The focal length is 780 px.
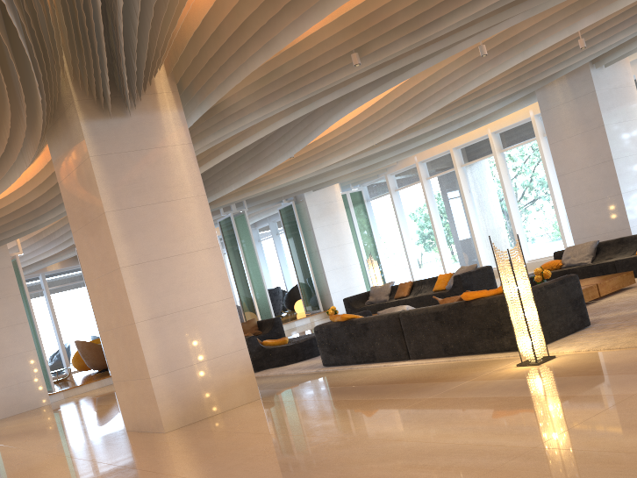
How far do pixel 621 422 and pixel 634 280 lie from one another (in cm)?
639

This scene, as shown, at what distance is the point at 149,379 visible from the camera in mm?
8493

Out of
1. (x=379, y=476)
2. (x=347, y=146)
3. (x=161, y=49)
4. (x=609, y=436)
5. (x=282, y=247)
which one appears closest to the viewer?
(x=609, y=436)

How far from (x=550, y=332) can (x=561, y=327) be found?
7.2 inches

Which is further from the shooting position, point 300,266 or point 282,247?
point 282,247

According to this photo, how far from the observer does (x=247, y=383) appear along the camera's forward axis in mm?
9101

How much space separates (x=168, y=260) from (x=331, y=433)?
352 centimetres

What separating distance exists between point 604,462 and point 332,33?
20.9 ft

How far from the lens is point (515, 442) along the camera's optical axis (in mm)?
4497

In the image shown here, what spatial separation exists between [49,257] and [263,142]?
1054cm

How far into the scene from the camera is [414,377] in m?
7.75

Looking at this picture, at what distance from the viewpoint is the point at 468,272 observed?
14232 mm

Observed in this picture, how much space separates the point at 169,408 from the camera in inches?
336

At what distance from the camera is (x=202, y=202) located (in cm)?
922

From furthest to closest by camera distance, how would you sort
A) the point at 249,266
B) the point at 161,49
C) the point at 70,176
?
the point at 249,266, the point at 70,176, the point at 161,49

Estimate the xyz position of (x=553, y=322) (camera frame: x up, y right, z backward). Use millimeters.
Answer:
(-819, 2309, -7566)

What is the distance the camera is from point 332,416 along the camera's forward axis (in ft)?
22.5

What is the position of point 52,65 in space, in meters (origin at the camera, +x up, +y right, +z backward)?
(1.77, -2.72, -8.16)

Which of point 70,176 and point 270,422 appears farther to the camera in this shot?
point 70,176

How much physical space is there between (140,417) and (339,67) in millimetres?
4756

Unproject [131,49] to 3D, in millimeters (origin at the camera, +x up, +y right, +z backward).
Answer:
(1774, -1759, -7497)

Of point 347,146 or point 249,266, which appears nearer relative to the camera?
point 347,146

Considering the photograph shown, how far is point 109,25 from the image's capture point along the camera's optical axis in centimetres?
715
